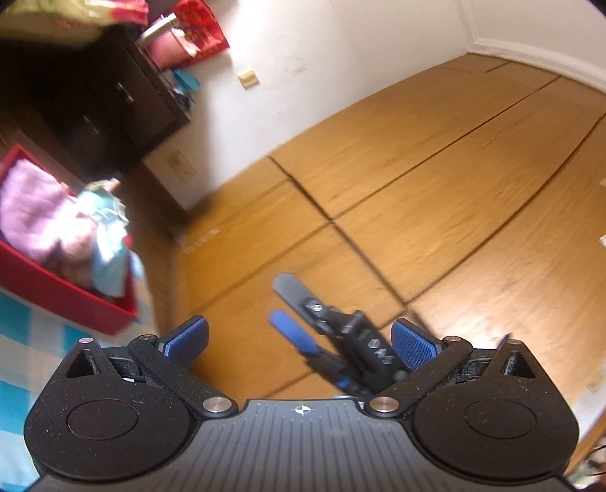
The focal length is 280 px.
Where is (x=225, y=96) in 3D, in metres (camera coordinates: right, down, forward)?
(-0.400, -0.831, 1.268)

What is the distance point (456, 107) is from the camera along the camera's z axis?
39.89 inches

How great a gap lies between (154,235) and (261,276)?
0.716 m

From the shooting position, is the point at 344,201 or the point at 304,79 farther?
the point at 304,79

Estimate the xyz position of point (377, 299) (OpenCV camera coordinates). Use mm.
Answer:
(178, 103, 655)

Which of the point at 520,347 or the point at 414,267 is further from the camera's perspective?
the point at 414,267

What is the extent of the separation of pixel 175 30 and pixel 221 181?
0.893 metres

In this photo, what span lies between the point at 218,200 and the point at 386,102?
104.4 cm

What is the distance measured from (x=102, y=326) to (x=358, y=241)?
666mm

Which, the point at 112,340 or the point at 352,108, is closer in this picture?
the point at 112,340

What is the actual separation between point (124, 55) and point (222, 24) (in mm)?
606

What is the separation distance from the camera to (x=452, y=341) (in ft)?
0.299

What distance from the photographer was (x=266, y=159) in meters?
1.463

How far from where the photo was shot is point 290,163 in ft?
4.236

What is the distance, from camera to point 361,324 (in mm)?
177

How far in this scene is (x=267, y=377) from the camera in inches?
25.54

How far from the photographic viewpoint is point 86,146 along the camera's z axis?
2.682ft

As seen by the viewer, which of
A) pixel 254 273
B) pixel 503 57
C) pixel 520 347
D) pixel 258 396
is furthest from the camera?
pixel 503 57

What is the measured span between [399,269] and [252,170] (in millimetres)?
1056

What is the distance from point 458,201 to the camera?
71.1 centimetres

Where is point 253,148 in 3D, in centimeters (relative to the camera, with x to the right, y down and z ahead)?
(-27.2, -60.0, 149.5)

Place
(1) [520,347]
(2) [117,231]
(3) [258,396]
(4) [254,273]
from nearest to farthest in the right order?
1. (1) [520,347]
2. (2) [117,231]
3. (3) [258,396]
4. (4) [254,273]

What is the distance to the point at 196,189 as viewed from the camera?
4.924 feet
